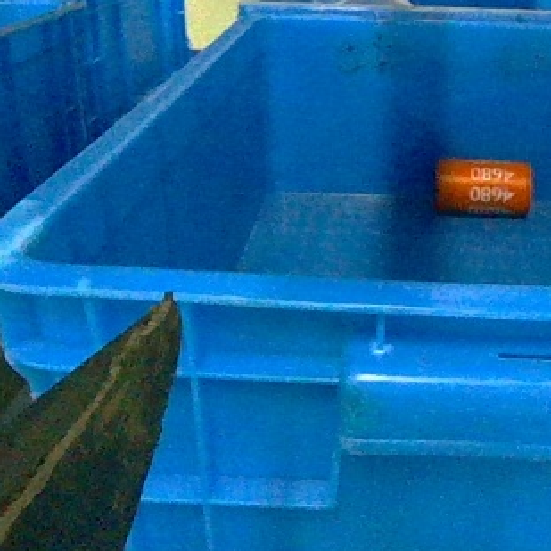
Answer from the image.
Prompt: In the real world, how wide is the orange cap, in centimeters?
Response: ~4.5 cm

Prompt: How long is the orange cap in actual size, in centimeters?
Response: ~7.7 cm

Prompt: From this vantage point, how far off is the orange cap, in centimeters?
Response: ~57.7 cm

